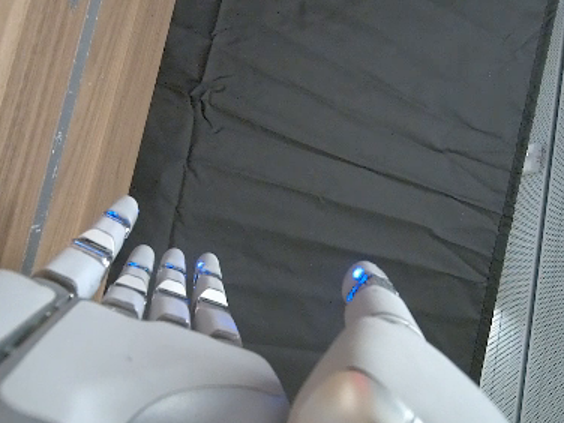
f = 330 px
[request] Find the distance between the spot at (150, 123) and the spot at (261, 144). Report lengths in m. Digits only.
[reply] 0.211
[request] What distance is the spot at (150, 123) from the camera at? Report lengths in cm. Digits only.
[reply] 57.0
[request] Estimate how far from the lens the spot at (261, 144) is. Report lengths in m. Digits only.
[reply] 0.661
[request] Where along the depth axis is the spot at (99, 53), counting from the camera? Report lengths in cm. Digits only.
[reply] 26.6
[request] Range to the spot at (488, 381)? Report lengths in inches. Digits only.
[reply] 62.1
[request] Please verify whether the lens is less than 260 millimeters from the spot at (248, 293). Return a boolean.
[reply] False
